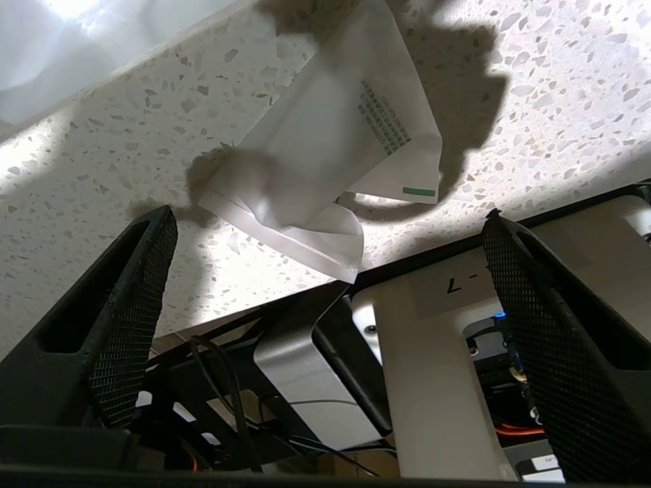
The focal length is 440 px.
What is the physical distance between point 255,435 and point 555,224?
30.1 cm

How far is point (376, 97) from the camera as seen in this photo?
5.00 inches

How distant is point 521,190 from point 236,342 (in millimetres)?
234

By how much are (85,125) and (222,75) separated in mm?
52

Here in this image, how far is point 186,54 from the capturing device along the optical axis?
0.438 ft

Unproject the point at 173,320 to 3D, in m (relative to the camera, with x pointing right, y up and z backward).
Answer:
(-0.082, -0.041, -0.231)

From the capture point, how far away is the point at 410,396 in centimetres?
24.6

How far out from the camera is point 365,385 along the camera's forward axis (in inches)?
14.03

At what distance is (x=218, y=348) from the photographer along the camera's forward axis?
34.0 centimetres

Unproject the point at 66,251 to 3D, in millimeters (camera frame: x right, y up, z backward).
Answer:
(-115, -3, -186)

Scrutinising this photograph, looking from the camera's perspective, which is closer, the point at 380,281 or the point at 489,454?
the point at 489,454

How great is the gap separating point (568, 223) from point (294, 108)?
210mm

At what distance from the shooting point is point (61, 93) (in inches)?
5.65

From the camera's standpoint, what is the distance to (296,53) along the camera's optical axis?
137 mm

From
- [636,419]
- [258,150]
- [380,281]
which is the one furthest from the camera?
[380,281]

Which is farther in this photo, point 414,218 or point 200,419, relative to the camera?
point 200,419

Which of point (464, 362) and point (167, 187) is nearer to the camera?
point (167, 187)

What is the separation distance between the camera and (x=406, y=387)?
0.824 ft

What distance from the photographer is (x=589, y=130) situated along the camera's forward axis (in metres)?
0.169

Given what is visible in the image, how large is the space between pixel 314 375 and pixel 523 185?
0.716ft

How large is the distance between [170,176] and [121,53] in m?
0.046

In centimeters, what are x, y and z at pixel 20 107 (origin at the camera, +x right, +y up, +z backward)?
(-10.7, 4.8, -14.7)

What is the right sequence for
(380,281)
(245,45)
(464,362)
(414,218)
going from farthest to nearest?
(380,281) → (464,362) → (414,218) → (245,45)
